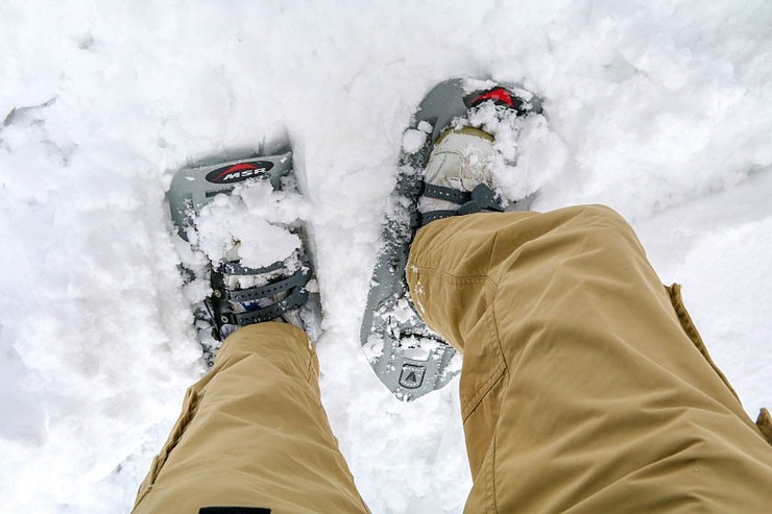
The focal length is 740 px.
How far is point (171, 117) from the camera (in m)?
1.07
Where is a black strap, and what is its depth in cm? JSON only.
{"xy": [468, 206], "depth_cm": 111.1}
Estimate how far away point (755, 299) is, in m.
1.10
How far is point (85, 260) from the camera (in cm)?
107.0
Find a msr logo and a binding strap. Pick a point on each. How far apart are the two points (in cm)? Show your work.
Msr logo: pixel (240, 172), depth ≈ 113.2 cm
Binding strap: pixel (256, 294), depth ≈ 116.0 cm
Offset in the image plane ≈ 18.9 cm
Depth offset = 116.0 − 113.2 = 2.8 cm
Straight-line distance = √(offset in the image plane² + depth offset²) = √(18.9² + 2.8²) = 19.1 cm
